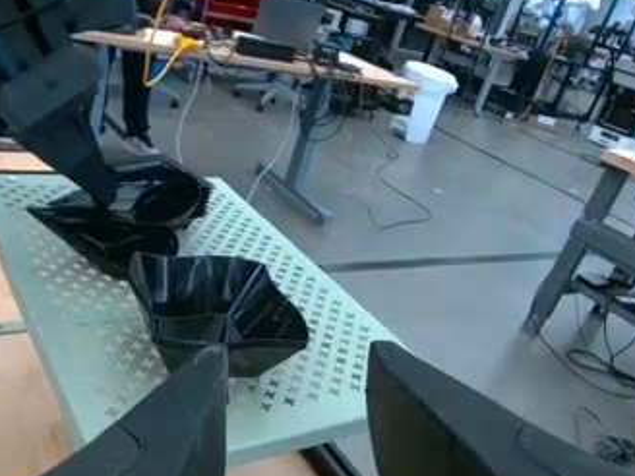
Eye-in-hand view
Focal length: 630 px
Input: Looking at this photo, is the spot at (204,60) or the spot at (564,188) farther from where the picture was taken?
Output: The spot at (564,188)
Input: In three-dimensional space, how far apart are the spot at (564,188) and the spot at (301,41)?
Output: 3.15 meters
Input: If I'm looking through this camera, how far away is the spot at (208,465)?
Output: 0.08 meters
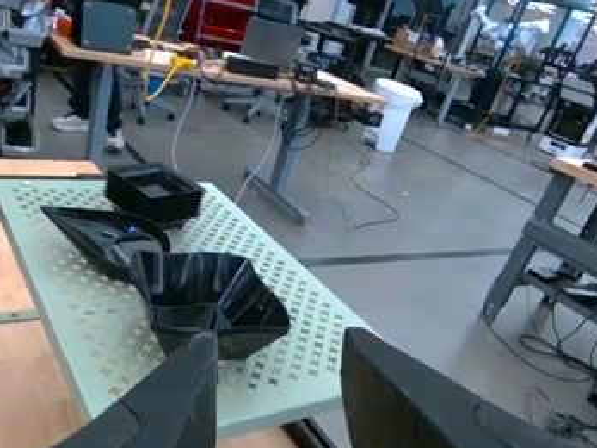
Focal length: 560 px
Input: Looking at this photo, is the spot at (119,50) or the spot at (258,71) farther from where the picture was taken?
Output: The spot at (258,71)
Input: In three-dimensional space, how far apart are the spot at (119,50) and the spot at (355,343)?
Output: 2.44 meters
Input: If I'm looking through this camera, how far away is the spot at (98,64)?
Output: 2.46 meters
